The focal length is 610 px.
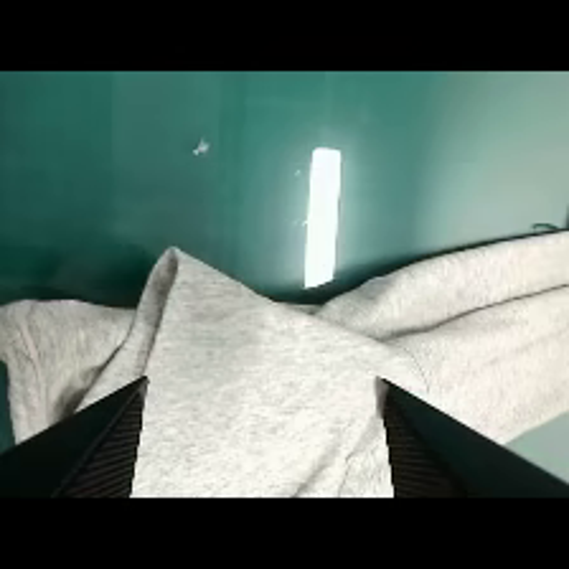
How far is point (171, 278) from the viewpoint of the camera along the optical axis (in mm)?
258

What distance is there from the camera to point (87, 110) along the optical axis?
0.749 feet

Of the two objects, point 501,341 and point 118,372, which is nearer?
point 118,372

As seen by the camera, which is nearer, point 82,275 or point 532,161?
point 82,275

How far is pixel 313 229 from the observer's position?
0.994ft

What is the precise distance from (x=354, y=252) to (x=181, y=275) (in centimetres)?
10.4

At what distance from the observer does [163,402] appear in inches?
10.32

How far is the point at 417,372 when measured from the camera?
13.44 inches

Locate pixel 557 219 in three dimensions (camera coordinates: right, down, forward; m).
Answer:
(0.205, -0.052, 0.428)

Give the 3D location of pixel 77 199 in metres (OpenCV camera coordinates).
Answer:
(-0.072, -0.036, 0.233)

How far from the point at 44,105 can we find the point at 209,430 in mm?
153

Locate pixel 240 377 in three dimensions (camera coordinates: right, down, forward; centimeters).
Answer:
(-1.2, 3.8, 28.2)

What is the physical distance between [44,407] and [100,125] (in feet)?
0.36

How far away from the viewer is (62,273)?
9.24 inches

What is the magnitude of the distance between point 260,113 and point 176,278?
83 millimetres

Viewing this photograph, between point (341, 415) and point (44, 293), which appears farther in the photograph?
point (341, 415)

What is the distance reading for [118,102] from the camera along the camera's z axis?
0.23m

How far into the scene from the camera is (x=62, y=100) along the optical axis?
0.730ft

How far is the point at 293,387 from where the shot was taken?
301mm

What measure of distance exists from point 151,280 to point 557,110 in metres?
0.31

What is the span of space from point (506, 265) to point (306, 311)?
0.516 ft
